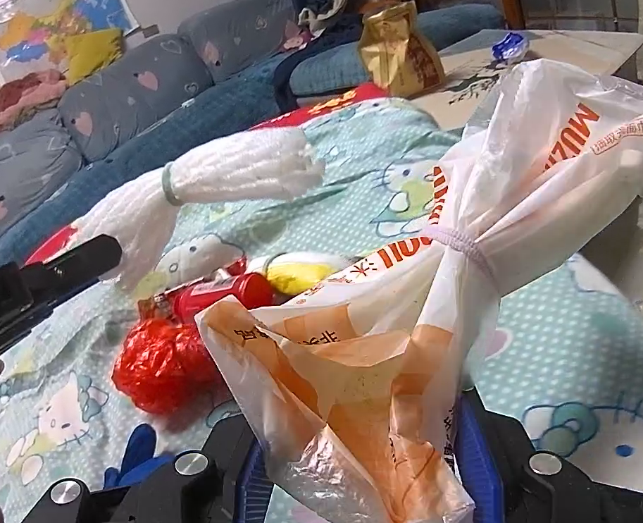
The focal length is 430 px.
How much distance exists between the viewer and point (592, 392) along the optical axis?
167 millimetres

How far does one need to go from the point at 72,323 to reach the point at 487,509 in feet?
1.308

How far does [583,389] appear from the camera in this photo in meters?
0.171

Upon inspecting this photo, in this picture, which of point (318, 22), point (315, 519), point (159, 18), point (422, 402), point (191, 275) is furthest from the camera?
point (159, 18)

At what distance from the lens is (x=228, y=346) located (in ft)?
0.302

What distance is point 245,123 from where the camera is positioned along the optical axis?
212.7cm

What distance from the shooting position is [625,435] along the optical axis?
14.3 centimetres

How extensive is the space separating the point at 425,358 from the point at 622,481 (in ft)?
0.405

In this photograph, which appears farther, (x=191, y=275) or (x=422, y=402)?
(x=191, y=275)

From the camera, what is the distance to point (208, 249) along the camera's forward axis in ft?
1.238

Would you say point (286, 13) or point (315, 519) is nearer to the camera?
point (315, 519)

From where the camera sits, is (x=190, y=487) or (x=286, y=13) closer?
(x=190, y=487)

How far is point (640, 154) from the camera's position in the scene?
0.341 ft

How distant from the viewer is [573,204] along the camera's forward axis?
109 mm

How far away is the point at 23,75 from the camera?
2160 mm

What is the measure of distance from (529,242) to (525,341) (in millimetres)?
118

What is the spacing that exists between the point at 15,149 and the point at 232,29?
1.636 metres

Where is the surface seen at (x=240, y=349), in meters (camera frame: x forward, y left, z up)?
(0.093, 0.018, -0.019)

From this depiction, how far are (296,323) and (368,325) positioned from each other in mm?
18

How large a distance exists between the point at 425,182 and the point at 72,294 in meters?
0.279

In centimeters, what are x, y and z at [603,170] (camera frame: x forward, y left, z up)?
(10.7, -8.3, 2.8)

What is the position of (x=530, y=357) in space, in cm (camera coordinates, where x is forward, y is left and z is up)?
(19.9, -10.6, -4.9)

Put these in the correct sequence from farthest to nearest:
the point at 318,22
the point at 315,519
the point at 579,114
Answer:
the point at 318,22
the point at 315,519
the point at 579,114
